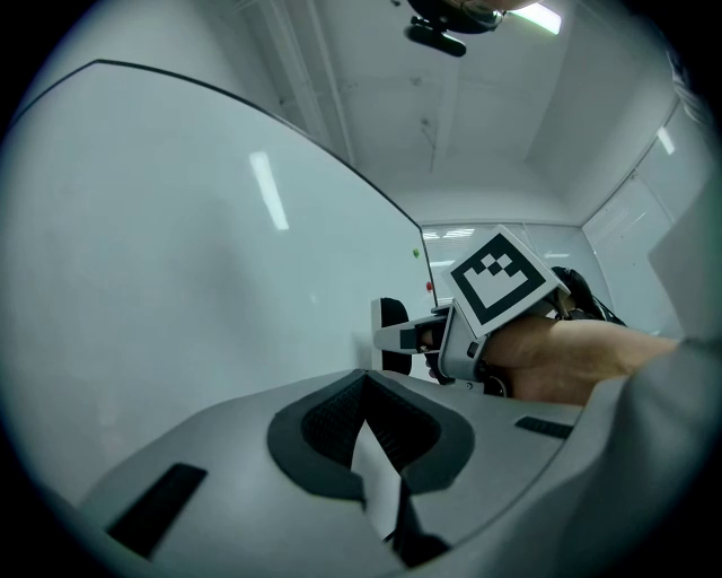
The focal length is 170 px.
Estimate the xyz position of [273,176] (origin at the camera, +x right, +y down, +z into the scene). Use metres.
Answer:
(-0.141, -0.175, 0.224)

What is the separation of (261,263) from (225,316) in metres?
0.073

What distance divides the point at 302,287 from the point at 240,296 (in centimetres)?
7.7

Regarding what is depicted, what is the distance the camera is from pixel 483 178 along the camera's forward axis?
162.9 cm

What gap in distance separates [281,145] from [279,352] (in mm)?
360

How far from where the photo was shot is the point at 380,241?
0.396 m

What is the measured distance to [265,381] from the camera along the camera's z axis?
5.82 inches

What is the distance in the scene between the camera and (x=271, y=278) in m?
0.186

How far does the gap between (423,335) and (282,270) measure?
7.00 inches

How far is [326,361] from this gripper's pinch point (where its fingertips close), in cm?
11.8

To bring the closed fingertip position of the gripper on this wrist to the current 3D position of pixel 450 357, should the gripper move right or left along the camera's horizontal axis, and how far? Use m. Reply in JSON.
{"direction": "right", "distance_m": 0.057}

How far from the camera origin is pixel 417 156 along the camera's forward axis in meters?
1.813

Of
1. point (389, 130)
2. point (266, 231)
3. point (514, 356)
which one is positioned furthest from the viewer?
point (389, 130)

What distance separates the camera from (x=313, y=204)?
270 mm

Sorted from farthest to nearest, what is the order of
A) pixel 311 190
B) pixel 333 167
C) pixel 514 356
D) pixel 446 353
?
pixel 333 167 → pixel 311 190 → pixel 446 353 → pixel 514 356

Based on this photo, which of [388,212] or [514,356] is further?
[388,212]

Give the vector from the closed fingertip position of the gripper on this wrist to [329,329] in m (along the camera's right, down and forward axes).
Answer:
(-0.053, 0.004, 0.116)

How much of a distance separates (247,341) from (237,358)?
0.020 m

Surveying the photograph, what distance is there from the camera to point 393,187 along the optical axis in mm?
1793

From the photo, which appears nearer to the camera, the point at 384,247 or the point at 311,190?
the point at 311,190

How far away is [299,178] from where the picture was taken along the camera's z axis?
26.3 centimetres

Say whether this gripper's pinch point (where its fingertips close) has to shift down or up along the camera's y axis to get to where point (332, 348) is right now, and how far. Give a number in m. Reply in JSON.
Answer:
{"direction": "down", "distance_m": 0.029}

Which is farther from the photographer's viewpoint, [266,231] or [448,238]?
[448,238]

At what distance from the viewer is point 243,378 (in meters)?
0.133

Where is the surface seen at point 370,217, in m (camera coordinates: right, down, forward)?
(0.018, -0.169, 0.394)

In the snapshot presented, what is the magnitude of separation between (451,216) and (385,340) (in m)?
1.834

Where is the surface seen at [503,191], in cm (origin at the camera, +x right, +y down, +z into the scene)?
(169.4, -115.3, 154.2)
